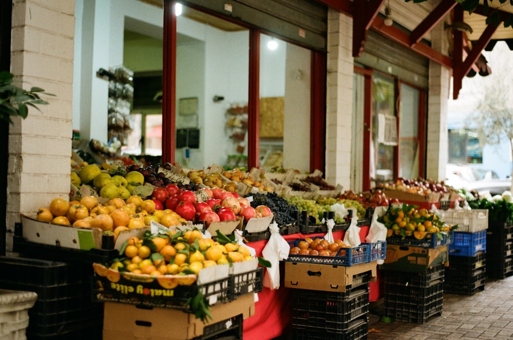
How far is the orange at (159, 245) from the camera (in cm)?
328.2
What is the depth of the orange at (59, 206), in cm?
375.8
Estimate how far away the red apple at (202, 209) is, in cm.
434.8
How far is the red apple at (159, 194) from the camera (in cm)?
454.7
